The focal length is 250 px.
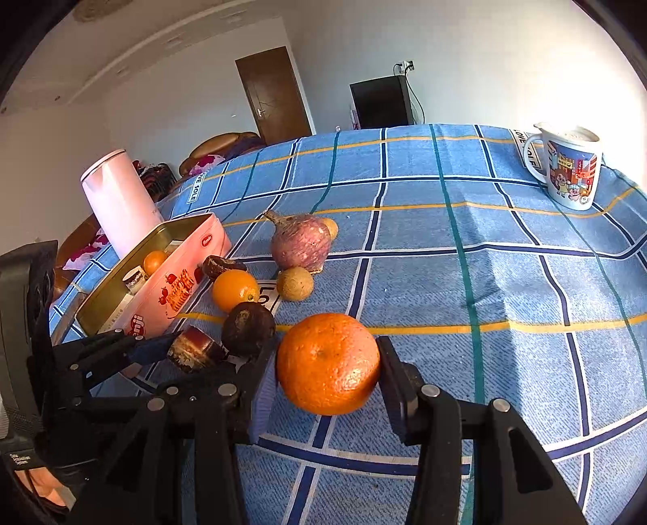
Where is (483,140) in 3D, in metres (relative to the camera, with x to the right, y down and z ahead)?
(0.232, -0.204, 0.271)

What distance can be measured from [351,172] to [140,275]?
320 millimetres

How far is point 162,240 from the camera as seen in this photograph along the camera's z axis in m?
0.33

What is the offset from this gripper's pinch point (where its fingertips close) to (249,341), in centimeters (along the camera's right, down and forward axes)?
(-4.9, 0.3, 1.7)

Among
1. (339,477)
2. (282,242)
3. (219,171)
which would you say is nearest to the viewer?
(339,477)

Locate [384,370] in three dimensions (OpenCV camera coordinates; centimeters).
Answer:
(2.3, 3.7, 9.2)

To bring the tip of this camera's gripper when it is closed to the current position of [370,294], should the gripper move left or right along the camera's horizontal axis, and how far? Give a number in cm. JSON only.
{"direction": "right", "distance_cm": 3.0}

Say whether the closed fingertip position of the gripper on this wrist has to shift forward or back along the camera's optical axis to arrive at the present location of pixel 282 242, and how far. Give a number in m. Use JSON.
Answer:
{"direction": "forward", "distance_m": 0.056}

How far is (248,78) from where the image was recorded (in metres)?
3.00

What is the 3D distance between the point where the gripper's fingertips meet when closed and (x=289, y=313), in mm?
58

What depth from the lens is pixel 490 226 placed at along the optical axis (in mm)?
189

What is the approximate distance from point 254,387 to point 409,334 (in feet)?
0.31

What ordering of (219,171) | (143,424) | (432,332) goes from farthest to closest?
(219,171)
(432,332)
(143,424)

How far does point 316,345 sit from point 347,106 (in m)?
2.88

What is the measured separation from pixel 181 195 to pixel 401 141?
47.0 centimetres

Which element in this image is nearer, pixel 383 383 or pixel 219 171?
pixel 383 383

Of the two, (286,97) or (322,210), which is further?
(286,97)

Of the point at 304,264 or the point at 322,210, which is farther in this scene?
the point at 322,210

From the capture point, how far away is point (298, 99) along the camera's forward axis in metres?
3.50

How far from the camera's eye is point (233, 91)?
9.946ft

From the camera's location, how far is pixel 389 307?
0.16 metres

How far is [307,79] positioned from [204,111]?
1740 mm

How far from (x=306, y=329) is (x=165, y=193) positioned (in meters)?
4.08

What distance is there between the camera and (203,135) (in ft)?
10.77

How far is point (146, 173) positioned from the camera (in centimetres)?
291.3

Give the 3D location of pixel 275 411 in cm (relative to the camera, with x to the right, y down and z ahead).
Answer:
(-2.9, 7.5, 12.4)

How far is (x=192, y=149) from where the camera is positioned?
334.3 cm
